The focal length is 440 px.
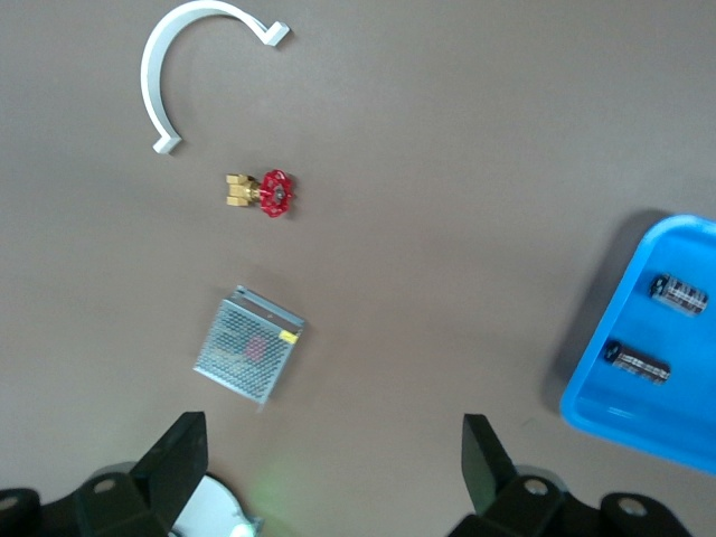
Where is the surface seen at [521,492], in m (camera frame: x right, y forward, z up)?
(0.038, 0.102, -0.052)

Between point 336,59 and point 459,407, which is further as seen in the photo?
point 459,407

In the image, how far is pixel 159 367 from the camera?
597 mm

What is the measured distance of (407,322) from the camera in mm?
530

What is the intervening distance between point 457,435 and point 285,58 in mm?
498

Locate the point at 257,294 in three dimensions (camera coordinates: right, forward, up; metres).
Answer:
(-0.130, 0.545, -0.027)

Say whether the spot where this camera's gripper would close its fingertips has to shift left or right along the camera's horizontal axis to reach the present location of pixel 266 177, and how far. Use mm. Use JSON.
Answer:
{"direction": "left", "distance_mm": 90}

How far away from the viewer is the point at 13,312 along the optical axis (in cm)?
60.5

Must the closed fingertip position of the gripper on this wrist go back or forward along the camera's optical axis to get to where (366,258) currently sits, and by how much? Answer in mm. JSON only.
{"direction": "forward", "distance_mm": 350}

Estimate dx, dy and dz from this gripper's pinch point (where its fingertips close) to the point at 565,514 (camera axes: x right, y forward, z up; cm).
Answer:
(5.7, -6.5, 0.7)

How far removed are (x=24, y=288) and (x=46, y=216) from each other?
11.5 centimetres

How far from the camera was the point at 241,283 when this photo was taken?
21.48 inches

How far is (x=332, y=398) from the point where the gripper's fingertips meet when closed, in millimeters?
422

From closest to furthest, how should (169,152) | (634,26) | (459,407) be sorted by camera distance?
(634,26) < (169,152) < (459,407)

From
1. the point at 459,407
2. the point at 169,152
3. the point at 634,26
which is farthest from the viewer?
the point at 459,407

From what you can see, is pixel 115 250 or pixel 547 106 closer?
pixel 547 106

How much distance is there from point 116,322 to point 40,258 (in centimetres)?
13.0

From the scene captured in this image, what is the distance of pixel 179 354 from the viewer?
58.7 cm

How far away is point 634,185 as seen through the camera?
0.453 m

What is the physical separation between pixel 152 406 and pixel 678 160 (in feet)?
2.355

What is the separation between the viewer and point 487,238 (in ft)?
1.605

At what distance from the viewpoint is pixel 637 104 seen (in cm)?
43.3

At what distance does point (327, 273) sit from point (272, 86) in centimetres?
21.9

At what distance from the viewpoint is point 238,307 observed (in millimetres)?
512

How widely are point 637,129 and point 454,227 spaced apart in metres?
0.207

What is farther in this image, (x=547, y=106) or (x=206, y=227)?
(x=206, y=227)

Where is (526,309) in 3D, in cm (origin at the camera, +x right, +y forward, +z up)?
(19.2, 50.5, -4.2)
